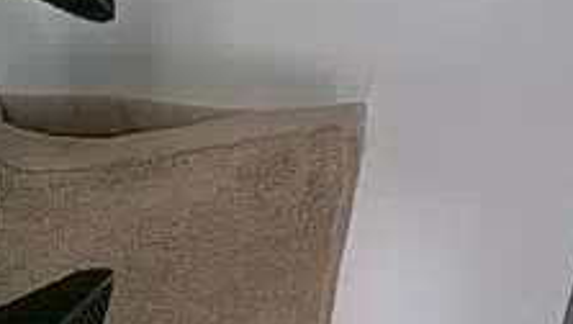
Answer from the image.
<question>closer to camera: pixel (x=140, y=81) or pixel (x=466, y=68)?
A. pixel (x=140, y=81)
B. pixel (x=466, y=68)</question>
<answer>A</answer>
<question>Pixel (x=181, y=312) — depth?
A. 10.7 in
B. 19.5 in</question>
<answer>A</answer>
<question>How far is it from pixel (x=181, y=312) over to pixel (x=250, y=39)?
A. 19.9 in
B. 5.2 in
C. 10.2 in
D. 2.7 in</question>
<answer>B</answer>
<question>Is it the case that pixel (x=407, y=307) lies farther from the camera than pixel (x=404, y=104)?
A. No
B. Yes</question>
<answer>B</answer>
